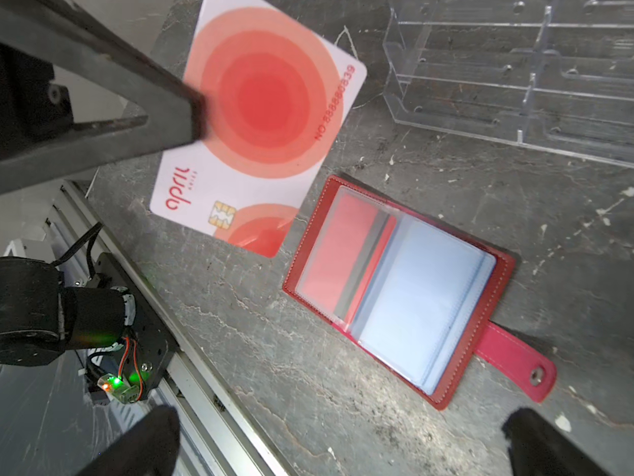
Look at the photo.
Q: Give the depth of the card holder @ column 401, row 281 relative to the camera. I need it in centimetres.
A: 24.8 cm, roughly.
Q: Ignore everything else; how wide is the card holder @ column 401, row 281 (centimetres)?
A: I'd put it at 10.0 cm.
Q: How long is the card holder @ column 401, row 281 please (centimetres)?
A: My estimate is 15.7 cm.
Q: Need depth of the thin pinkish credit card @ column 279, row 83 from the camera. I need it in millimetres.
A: It's 115 mm away.
